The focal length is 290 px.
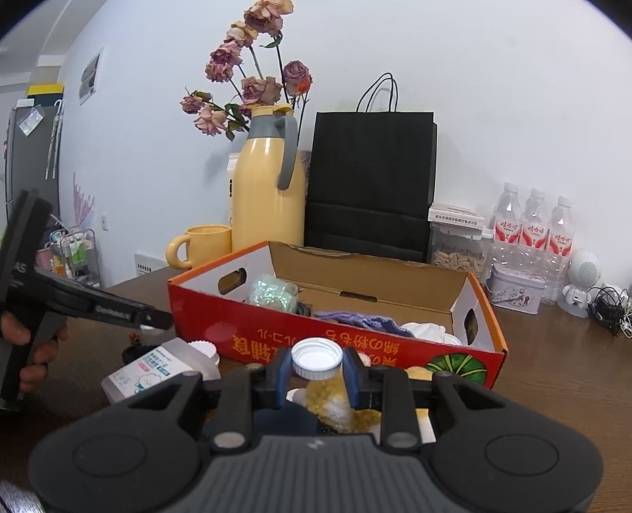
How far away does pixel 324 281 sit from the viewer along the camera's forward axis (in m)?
0.475

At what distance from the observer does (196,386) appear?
8.1 centimetres

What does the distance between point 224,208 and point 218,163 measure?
0.149 m

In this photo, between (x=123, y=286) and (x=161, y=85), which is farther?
(x=161, y=85)

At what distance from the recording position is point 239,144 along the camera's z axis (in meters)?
0.783

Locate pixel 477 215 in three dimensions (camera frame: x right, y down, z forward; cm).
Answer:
(27.8, -11.9, 44.6)

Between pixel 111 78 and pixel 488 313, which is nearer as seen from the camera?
pixel 488 313

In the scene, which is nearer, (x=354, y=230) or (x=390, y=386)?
(x=390, y=386)

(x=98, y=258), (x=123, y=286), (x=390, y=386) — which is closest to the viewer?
(x=390, y=386)

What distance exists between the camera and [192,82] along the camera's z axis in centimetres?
79.5

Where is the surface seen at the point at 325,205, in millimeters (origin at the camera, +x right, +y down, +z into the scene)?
(17, -165, 595)

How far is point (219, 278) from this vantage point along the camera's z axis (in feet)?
1.207

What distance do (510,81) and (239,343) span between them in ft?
2.348

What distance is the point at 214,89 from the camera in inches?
30.19

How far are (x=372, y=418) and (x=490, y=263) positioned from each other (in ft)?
1.559

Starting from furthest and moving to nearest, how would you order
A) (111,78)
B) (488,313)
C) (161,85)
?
(111,78) → (161,85) → (488,313)

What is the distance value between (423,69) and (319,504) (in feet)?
2.414

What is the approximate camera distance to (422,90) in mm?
521

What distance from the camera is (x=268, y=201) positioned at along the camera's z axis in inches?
19.16

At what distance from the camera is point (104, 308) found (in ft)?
0.588

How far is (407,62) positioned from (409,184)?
33.0 cm

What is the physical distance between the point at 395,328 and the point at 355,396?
0.468ft

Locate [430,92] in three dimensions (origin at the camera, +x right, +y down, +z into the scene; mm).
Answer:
(250, -425, 514)
